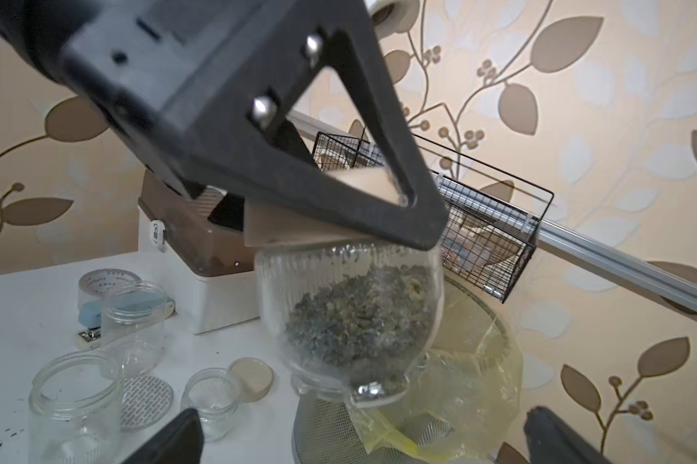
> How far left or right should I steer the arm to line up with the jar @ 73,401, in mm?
left by 309mm
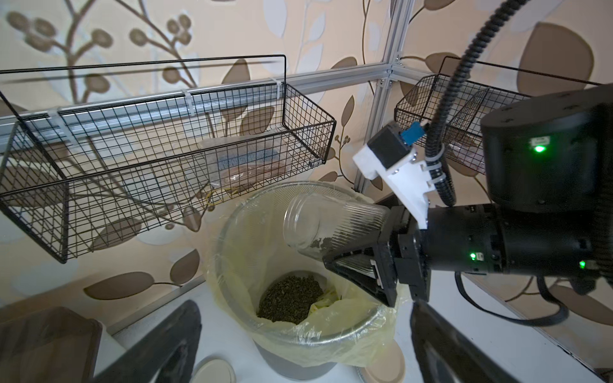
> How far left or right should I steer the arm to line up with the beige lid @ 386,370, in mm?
right by 141mm
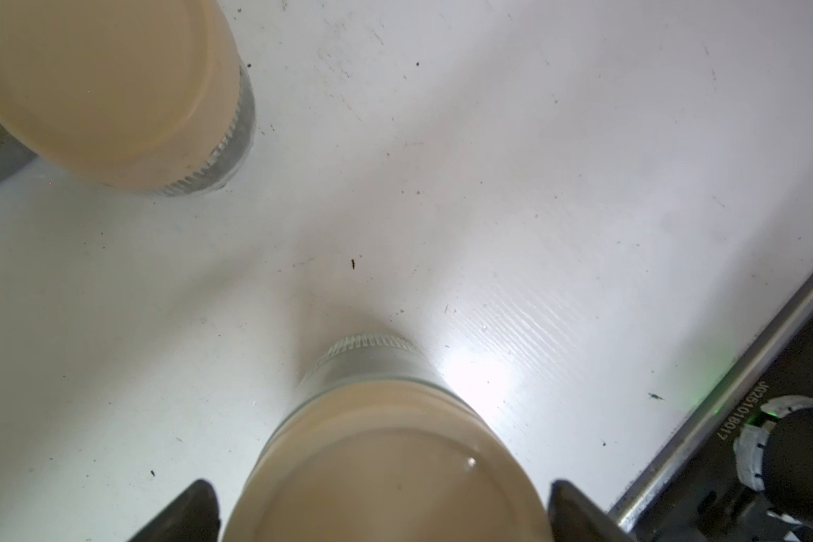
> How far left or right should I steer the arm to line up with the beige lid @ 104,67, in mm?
left by 92mm
